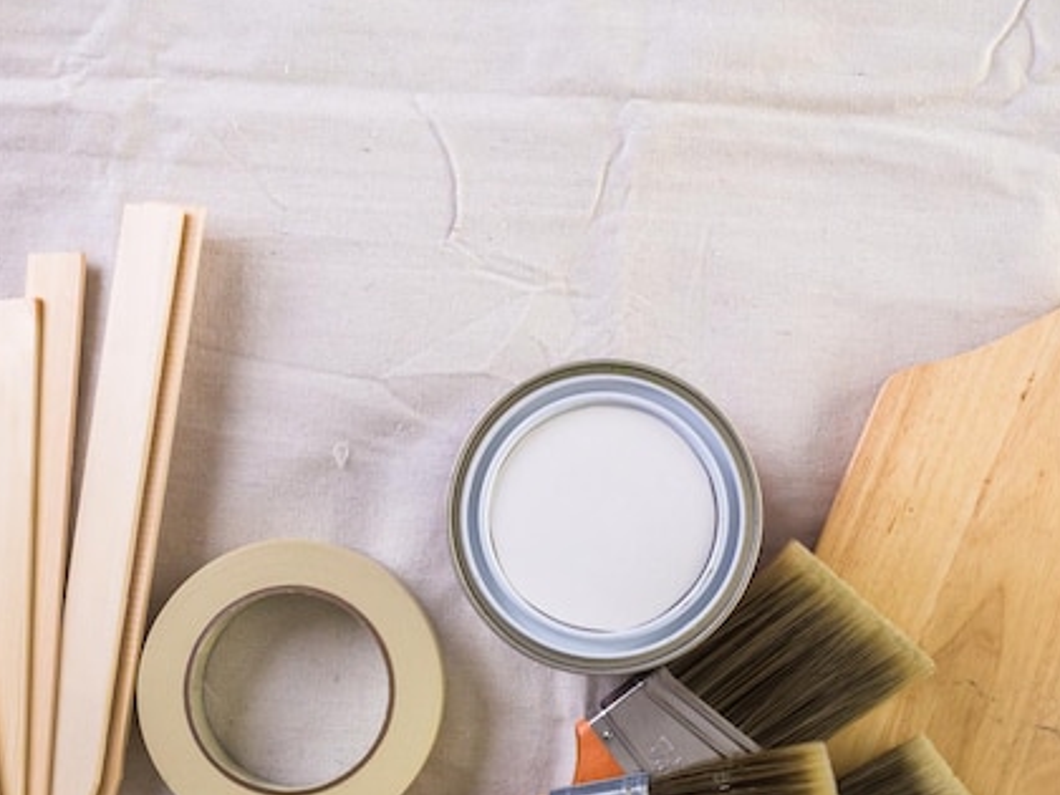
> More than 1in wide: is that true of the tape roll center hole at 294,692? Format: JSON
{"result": true}
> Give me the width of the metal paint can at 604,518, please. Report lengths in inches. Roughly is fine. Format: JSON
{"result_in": 4}
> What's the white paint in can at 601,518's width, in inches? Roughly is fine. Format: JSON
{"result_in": 3}
